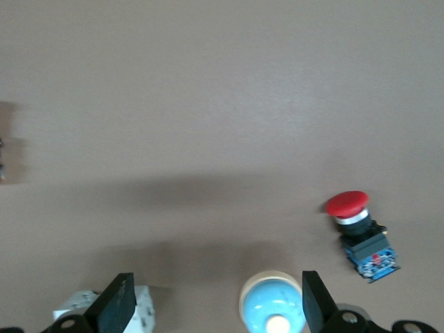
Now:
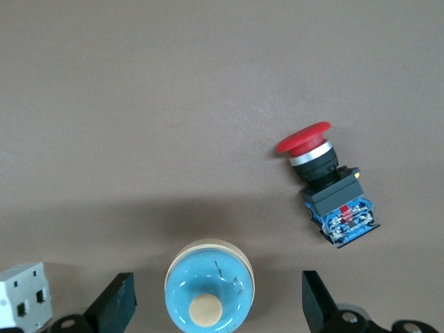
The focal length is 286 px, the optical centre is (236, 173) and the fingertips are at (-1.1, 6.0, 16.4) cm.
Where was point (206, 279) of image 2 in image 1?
[276, 304]
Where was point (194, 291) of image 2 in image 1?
[267, 312]
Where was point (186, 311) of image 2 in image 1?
[262, 326]
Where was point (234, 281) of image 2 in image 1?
[295, 305]
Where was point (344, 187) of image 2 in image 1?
[376, 242]
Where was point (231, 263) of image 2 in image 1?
[293, 291]
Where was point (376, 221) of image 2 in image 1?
[397, 264]
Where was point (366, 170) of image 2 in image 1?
[389, 222]
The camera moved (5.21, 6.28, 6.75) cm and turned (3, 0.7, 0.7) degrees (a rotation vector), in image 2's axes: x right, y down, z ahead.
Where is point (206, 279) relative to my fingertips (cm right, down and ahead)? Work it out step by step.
In image 1: (276, 304)
Lens distortion: small
Corrected for the turn = (276, 304) rotated by (-3, -0.7, -0.7) degrees = (275, 322)
Parallax in x = 275 - 206 = 69 px
Pixels from centre = 275 - 236 = 39 px
Depth = (focal length * move right - pixels from centre * move ahead) / parallax = (286 * 5.21 - 39 * 6.75) / 69 = (1490.06 - 263.25) / 69 = 1226.81 / 69 = 17.8 cm
Right of the camera = (x - centre x) * depth / focal length = (206 - 236) * 17.8 / 286 = -1.9 cm
Down from the camera = (y - centre y) * depth / focal length = (279 - 173) * 17.8 / 286 = 6.6 cm
From the fingertips = (right, down, depth) - fingertips = (-1.9, 6.6, 17.8) - (-1.1, 6.0, 16.4) = (-0.8, 0.6, 1.4) cm
Is that point where the fingertips would close? maybe
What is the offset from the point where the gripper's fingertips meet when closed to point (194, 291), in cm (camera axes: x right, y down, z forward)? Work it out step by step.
In image 1: (267, 312)
Lens distortion: small
Corrected for the turn = (267, 312) rotated by (-3, -0.7, -0.7) degrees = (266, 330)
Parallax in x = 266 - 194 = 72 px
Pixels from centre = 266 - 236 = 30 px
Depth = (focal length * move right - pixels from centre * move ahead) / parallax = (286 * 5.21 - 30 * 6.75) / 72 = (1490.06 - 202.5) / 72 = 1287.56 / 72 = 17.9 cm
Right of the camera = (x - centre x) * depth / focal length = (194 - 236) * 17.9 / 286 = -2.6 cm
Down from the camera = (y - centre y) * depth / focal length = (291 - 173) * 17.9 / 286 = 7.4 cm
From the fingertips = (right, down, depth) - fingertips = (-2.6, 7.4, 17.9) - (-1.1, 6.0, 16.4) = (-1.5, 1.4, 1.5) cm
Is that point where the fingertips would close? maybe
